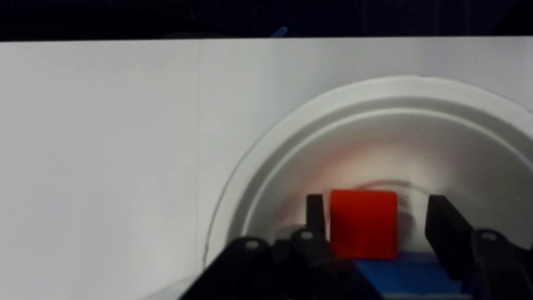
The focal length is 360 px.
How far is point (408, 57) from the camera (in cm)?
19.7
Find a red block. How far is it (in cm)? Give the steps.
Position in the image: (364, 210)
Opposite edges: (363, 191), (363, 258)
Size in the image = 258 − 191 = 67 px
Real size ≈ 3.2 cm
Distance = focal length × real size ÷ size in the image = 360 × 3.2 ÷ 67 = 17.2 cm
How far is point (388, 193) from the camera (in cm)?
17.4
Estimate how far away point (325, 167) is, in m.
0.19
